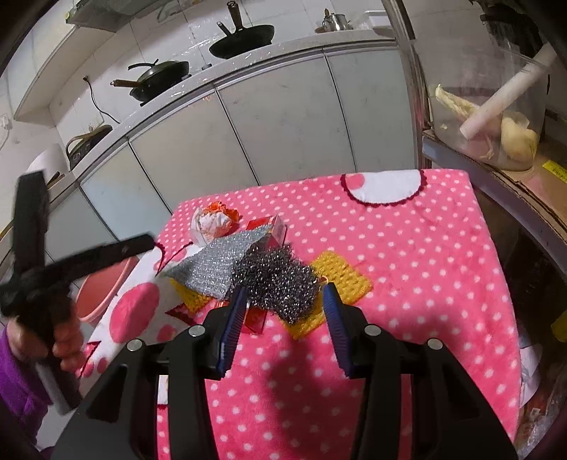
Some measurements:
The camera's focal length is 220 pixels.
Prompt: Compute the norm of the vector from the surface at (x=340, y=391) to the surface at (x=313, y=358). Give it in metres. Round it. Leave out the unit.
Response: 0.03

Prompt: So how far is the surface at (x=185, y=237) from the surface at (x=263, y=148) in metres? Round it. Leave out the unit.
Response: 0.53

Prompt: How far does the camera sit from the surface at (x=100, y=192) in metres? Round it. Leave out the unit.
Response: 0.71

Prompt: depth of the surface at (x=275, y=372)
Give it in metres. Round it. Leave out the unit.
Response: 0.15

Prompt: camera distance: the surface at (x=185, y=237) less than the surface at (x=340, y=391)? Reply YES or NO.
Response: NO.

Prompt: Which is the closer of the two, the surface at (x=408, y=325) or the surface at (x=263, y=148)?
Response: surface at (x=408, y=325)

